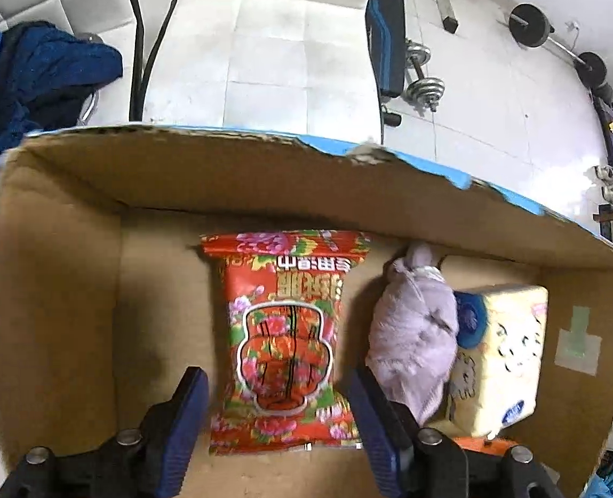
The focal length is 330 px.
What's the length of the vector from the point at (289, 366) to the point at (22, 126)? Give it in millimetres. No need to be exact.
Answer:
501 mm.
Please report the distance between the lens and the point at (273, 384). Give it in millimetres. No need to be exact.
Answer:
133 mm.
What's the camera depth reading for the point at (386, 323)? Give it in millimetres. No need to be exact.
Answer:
148 mm.
